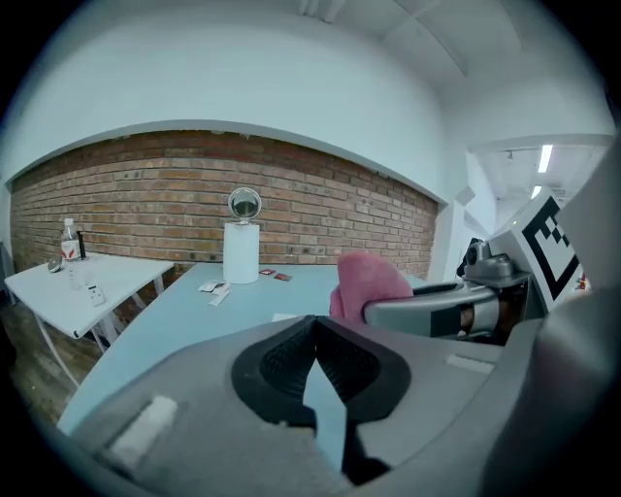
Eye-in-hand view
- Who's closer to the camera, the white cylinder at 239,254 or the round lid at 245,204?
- The white cylinder
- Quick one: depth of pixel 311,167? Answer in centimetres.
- 77.4 cm
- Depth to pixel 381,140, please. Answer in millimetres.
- 760 mm
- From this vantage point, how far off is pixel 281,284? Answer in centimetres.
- 53.3 cm
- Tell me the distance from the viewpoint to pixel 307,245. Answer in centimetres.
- 83.2 cm
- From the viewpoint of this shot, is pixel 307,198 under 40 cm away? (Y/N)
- N
